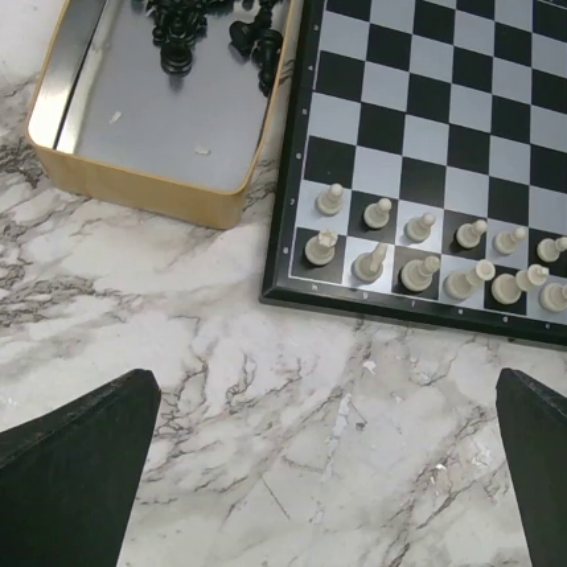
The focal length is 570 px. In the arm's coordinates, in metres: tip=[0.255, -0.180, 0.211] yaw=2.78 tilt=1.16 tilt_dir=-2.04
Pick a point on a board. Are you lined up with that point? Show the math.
Board: pixel (469, 101)
Spot straight below the gripper: (253, 431)
Error right in the picture ≈ 0.137 m
Error up in the picture ≈ 0.228 m
Picture right, in the arm's axes = (cos(yaw), sin(yaw)) = (cos(2.78), sin(2.78)) = (-0.935, 0.354)
Picture up, in the arm's axes = (-sin(yaw), cos(yaw)) = (-0.354, -0.935)
Move = error right × picture right + error up × picture up = 0.137 × (-0.935, 0.354) + 0.228 × (-0.354, -0.935) = (-0.209, -0.165) m
Target = tip + move = (0.255, -0.180) + (-0.209, -0.165) = (0.046, -0.345) m
Distance to move = √((-0.209)² + (-0.165)²) = 0.266 m
Lined up (within 0.02 m)? 0.266 ≥ 0.02, so no
